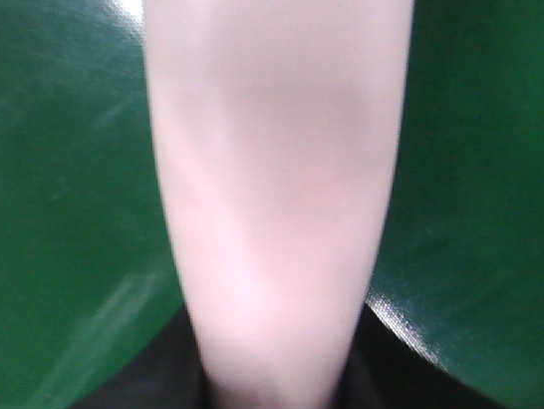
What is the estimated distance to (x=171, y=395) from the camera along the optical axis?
0.244 ft

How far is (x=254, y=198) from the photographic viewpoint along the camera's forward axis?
2.92 inches

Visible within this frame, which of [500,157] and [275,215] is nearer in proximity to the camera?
[275,215]

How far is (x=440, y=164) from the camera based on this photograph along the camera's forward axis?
0.538ft

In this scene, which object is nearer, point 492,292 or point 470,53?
point 470,53

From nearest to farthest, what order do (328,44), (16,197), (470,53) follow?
(328,44) < (470,53) < (16,197)

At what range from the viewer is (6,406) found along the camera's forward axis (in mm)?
214

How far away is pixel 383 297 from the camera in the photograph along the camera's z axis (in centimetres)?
18.4

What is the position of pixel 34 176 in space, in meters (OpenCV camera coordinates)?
(-0.083, -0.010, 0.173)

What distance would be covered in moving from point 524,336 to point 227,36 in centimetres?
17.0

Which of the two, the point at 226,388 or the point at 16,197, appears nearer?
the point at 226,388

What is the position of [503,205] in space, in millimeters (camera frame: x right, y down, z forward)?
(78, 0, 168)

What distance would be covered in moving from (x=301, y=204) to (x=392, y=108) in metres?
0.022

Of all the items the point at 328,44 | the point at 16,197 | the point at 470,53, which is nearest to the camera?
the point at 328,44

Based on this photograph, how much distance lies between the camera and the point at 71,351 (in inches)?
8.01

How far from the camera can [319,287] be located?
8.0cm

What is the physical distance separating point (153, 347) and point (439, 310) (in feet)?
0.409

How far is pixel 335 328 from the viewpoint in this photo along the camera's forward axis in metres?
0.084

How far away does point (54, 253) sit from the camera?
18.7 centimetres

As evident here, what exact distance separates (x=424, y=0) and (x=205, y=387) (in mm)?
123

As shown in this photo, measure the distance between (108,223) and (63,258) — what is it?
2.6cm

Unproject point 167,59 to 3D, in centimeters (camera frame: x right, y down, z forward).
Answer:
(-1.5, -2.1, 7.2)
